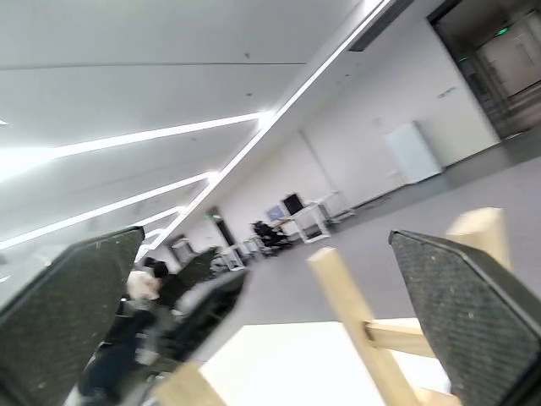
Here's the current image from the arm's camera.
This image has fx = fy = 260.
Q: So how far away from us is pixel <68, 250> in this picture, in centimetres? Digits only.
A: 6.3
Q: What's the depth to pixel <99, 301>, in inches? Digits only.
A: 2.8
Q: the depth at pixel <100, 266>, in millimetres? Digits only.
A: 72
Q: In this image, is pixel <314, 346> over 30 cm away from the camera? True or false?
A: true
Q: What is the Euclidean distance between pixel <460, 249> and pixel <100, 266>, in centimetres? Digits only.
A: 9.5
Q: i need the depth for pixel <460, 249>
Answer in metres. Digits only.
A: 0.063
